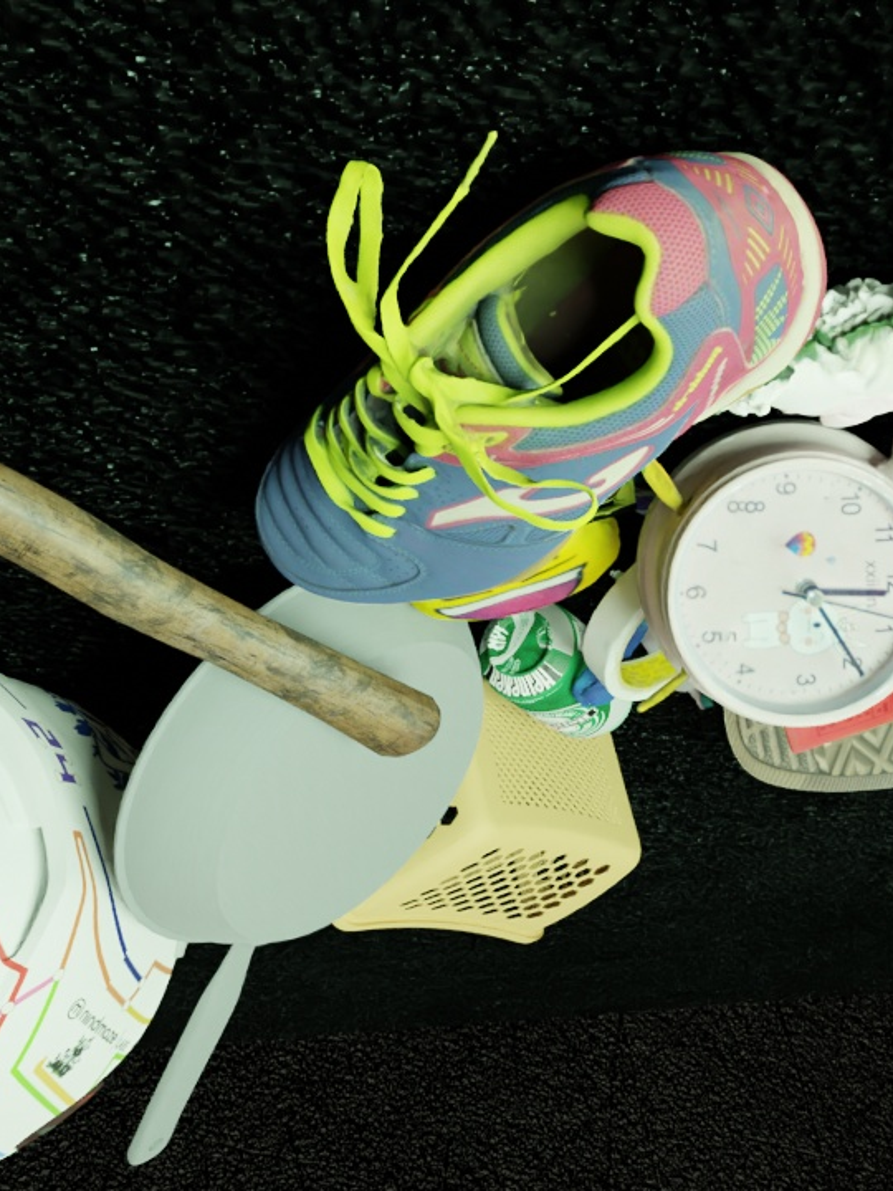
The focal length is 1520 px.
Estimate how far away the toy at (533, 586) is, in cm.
63.8
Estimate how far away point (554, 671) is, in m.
0.739
